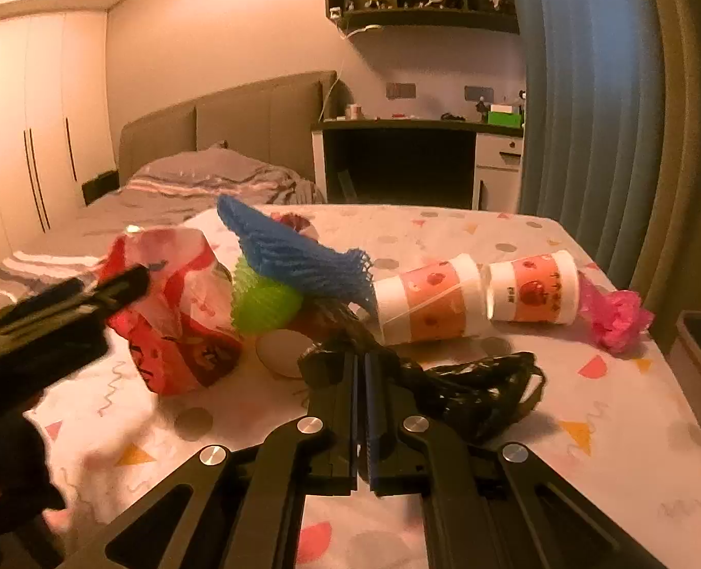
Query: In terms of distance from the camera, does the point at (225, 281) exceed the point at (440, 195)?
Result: no
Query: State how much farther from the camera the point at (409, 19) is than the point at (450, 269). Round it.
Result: 98 cm
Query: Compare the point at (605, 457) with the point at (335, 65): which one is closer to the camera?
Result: the point at (605, 457)
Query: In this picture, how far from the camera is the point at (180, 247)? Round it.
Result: 18 cm
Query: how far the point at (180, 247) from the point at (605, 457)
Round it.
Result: 31 cm
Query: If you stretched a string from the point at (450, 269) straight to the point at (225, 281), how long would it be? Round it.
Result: 17 cm
